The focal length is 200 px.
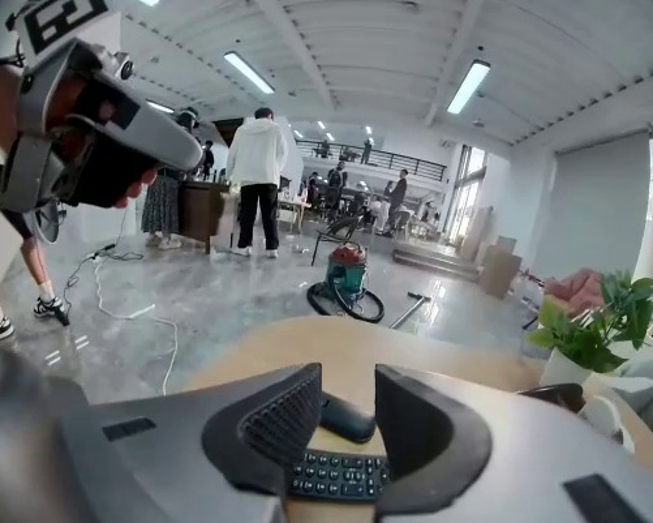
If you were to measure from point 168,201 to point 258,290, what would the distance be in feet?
5.26

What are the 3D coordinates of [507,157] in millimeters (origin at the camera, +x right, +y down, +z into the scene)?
(3510, -2119, 2709)

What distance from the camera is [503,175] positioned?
9.678 ft

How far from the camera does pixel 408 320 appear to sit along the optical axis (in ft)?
4.66

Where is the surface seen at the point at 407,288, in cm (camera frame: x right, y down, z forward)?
(90.8, 30.9, 209.2)

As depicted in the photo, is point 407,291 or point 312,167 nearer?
point 407,291

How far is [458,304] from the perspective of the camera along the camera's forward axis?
73.98 inches

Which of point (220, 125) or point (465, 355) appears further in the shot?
point (220, 125)

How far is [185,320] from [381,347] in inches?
43.13

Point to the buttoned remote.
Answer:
(340,475)

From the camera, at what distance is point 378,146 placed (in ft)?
15.60

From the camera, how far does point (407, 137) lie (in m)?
4.38

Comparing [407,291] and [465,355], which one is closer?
[465,355]

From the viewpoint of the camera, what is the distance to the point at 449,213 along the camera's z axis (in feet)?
14.99

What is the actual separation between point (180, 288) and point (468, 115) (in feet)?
14.80

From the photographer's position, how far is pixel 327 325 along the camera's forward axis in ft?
1.35

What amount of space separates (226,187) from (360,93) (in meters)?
2.89

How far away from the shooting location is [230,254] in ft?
6.98
